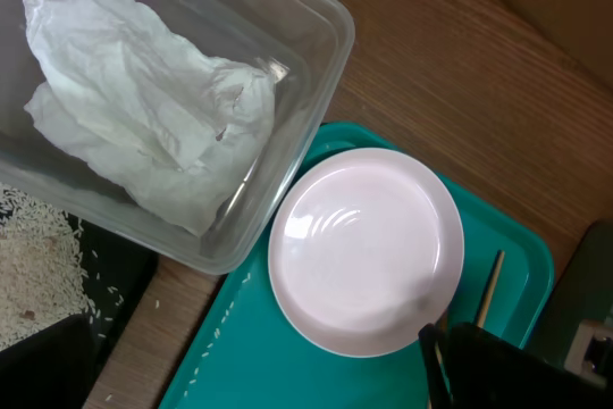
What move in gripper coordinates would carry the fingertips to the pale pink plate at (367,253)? right 0.090 m, then down 0.121 m, then forward 0.221 m
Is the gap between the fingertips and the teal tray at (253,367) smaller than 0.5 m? yes
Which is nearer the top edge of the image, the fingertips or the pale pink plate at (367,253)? the pale pink plate at (367,253)
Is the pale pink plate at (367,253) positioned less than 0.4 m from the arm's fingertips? yes
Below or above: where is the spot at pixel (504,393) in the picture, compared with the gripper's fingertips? below
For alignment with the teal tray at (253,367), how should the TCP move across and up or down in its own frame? left 0.016 m, then down 0.207 m
